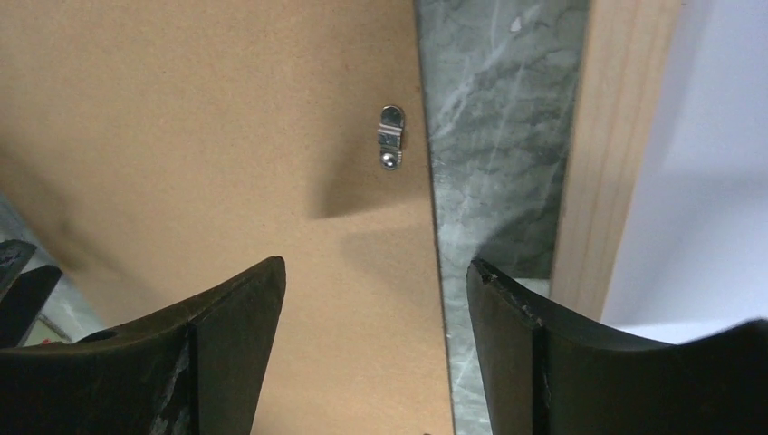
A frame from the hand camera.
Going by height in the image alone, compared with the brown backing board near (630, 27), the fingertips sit lower.
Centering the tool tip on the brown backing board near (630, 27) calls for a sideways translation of 5.4 cm right.
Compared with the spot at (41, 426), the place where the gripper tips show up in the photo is higher.
